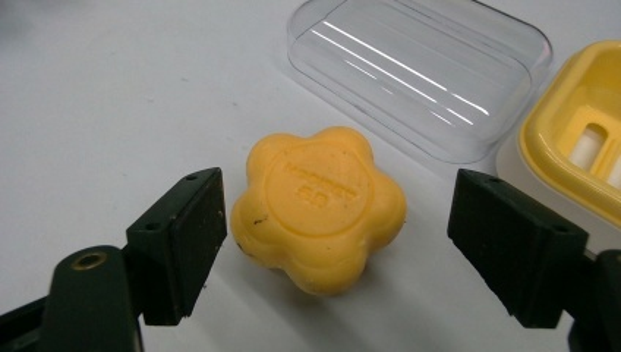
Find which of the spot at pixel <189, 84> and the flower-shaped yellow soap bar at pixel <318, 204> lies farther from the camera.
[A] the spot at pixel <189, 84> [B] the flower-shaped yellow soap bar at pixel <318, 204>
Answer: [A]
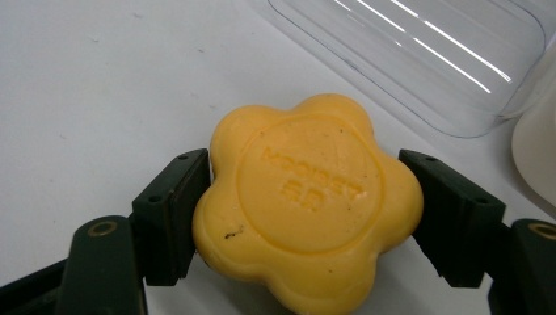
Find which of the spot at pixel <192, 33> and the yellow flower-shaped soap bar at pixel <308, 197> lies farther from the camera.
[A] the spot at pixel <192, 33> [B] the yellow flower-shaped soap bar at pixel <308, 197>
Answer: [A]
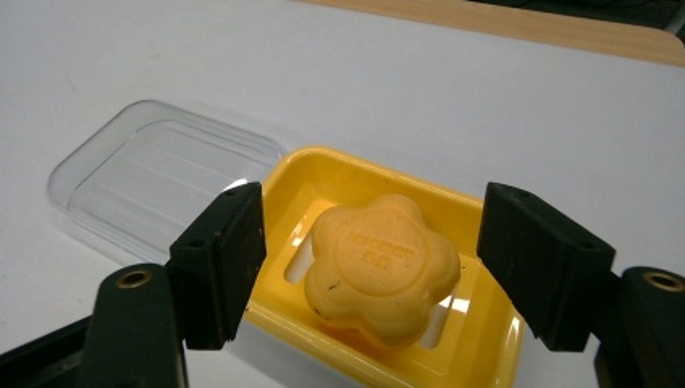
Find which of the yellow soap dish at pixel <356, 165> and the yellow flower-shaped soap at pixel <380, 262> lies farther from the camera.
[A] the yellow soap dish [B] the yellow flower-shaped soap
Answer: [A]
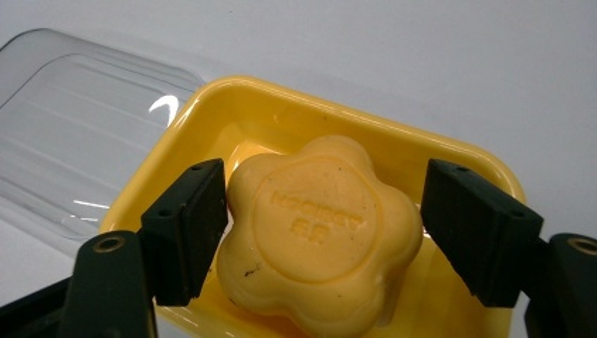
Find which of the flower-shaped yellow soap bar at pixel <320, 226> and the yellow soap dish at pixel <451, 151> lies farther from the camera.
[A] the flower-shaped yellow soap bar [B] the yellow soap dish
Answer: [B]
